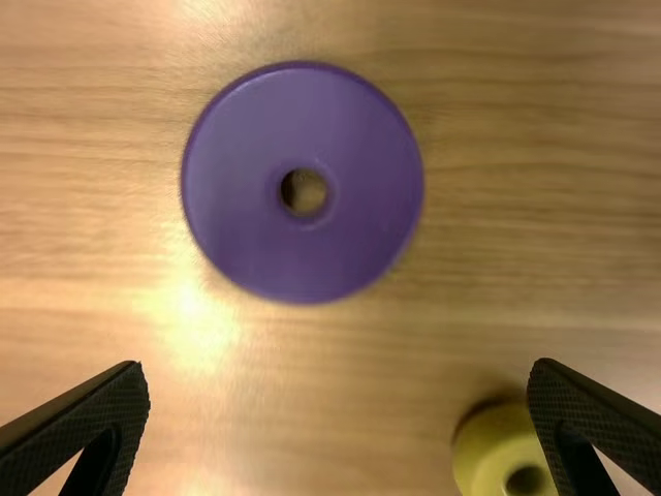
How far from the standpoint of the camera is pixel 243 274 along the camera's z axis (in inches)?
5.04

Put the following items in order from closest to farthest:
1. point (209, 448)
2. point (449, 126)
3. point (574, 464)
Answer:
point (574, 464) → point (449, 126) → point (209, 448)

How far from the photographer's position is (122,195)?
138 millimetres

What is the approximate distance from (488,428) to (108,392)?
140mm

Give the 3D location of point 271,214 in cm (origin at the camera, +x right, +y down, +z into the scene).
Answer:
(-1.9, -1.0, 12.3)

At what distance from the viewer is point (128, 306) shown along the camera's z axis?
0.487 feet

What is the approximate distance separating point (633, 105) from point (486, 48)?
0.058m

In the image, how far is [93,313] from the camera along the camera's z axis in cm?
14.8

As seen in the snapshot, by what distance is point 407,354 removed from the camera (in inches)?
6.31

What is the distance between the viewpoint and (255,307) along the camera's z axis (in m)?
0.151

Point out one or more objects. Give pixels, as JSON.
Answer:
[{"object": "flat-lying purple ring", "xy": [304, 249]}]

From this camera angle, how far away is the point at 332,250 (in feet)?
0.417

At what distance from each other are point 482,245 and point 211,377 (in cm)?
11.6

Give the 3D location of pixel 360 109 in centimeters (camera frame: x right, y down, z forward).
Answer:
(0.8, -4.0, 11.7)

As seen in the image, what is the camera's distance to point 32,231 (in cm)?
13.9

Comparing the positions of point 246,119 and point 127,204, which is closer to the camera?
point 246,119

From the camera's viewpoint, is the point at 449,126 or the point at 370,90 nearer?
the point at 370,90

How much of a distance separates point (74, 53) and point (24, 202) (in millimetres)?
53
